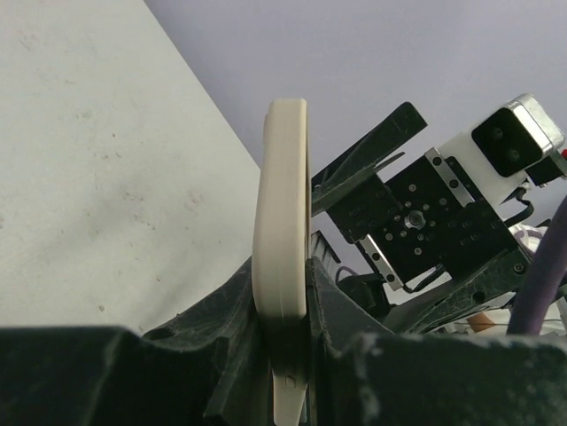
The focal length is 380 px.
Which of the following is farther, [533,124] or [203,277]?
[203,277]

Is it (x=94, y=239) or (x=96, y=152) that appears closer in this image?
(x=94, y=239)

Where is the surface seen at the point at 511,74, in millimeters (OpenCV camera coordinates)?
(417, -253, 678)

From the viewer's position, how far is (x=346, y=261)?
0.87 metres

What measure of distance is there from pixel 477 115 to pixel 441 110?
6.7 centimetres

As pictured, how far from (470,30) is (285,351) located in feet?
2.45

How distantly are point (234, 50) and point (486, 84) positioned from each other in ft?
1.58

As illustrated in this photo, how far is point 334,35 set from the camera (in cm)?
71.1

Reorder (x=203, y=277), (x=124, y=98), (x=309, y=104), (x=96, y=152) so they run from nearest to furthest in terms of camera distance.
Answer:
(x=96, y=152), (x=203, y=277), (x=124, y=98), (x=309, y=104)

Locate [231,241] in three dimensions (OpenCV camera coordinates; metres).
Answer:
(-0.075, 0.043, 0.570)

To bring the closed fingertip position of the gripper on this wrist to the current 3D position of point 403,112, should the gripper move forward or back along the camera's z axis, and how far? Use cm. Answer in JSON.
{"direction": "forward", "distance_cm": 10.7}

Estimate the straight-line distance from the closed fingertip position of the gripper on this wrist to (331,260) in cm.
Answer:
71.7

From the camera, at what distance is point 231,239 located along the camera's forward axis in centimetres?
57.4

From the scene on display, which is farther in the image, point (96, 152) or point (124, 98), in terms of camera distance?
point (124, 98)

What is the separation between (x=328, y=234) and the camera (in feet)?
2.81

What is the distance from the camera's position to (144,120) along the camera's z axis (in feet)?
1.76

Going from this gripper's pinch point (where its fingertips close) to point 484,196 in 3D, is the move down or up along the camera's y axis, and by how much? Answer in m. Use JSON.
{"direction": "up", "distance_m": 0.030}

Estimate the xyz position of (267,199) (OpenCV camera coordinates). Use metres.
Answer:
(-0.004, -0.003, 0.098)

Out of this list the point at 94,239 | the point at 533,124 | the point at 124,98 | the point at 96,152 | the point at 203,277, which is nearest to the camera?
the point at 533,124

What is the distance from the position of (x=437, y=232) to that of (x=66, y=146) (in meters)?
0.37

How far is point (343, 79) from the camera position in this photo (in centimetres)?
73.4

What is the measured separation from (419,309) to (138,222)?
31.8cm

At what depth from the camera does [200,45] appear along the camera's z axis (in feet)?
2.52

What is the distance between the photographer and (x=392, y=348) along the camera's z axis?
32 mm

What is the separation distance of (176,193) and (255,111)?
13.43 inches

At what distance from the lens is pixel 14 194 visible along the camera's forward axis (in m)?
0.33

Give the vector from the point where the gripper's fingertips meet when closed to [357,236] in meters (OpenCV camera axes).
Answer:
(0.055, -0.001, 0.143)
